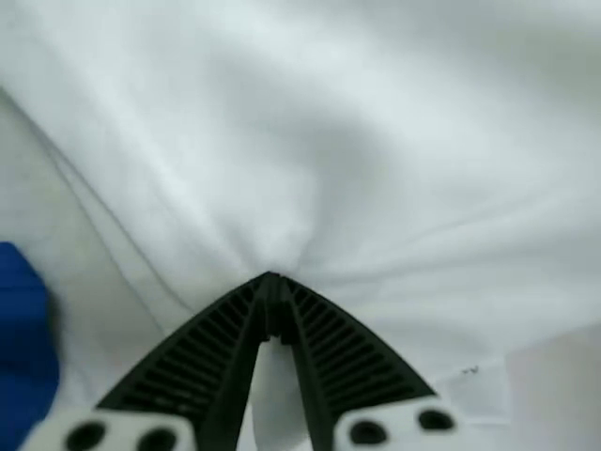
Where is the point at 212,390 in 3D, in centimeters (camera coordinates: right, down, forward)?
(-2.0, 3.8, 9.7)

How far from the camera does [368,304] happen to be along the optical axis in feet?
0.451

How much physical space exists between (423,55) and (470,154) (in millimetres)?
28

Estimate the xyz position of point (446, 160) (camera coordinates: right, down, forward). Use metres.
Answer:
(0.039, -0.018, 0.114)

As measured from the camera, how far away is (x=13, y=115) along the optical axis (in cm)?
11.4

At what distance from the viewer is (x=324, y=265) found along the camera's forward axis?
135 mm

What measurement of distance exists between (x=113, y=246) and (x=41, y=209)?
0.021 metres

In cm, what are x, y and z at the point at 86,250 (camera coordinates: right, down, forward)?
(-6.0, 0.7, 11.9)

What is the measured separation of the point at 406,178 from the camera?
0.128 meters

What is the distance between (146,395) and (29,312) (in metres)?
0.041

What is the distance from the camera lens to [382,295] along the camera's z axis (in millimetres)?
137

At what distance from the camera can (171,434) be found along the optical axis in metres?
0.082

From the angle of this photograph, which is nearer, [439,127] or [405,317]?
[439,127]

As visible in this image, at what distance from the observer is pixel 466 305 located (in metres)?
0.136

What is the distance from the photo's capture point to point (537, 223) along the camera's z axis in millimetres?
127

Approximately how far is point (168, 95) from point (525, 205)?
0.356 ft

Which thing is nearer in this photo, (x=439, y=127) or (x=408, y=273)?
(x=439, y=127)

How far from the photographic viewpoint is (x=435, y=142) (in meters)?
0.111

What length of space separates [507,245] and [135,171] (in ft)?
0.377

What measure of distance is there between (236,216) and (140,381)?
5.5 centimetres
